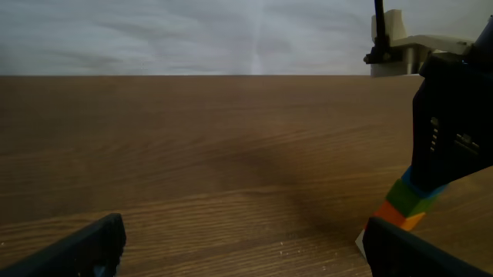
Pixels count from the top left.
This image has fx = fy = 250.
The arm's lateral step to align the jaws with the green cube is 14.8 cm right.
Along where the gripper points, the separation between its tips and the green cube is 12.2 cm.
